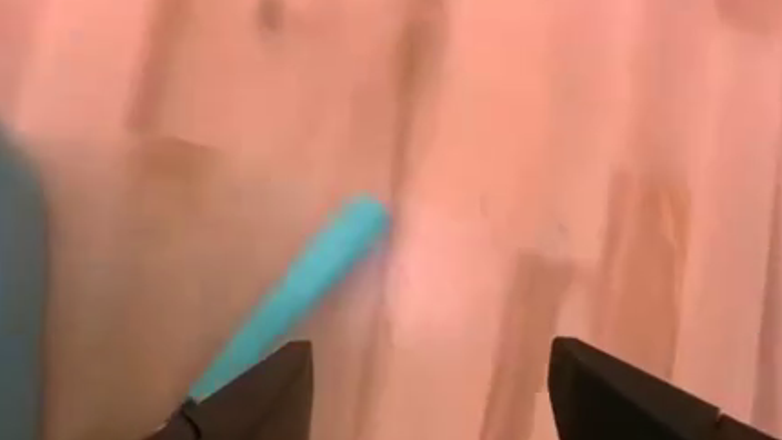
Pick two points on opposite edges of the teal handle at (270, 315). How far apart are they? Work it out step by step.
Physical size ≈ 11.2 cm
Edge pixels: (191, 396), (381, 203)
Size in the image = sqrt((381 - 191)^2 + (396 - 203)^2) = 271 px
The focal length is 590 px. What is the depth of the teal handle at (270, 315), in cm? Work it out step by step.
Depth = focal length * physical size / size in the image = 590 * 11.2 / 271 = 24.4 cm
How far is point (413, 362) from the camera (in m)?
0.258
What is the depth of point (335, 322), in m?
0.255
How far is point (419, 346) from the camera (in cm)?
25.9
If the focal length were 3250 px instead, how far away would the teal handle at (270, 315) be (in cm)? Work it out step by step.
Depth = focal length * physical size / size in the image = 3250 * 11.2 / 271 = 134.3 cm
